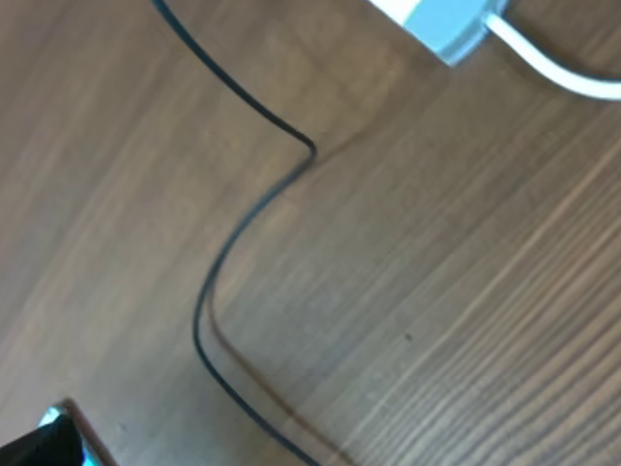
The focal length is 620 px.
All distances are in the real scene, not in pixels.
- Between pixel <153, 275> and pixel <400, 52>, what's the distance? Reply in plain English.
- ~234 millimeters
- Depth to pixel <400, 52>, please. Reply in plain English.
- Approximately 357 millimeters.
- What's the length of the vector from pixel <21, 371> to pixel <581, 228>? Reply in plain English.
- My estimate is 453 millimeters.
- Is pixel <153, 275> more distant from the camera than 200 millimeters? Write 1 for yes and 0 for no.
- 1
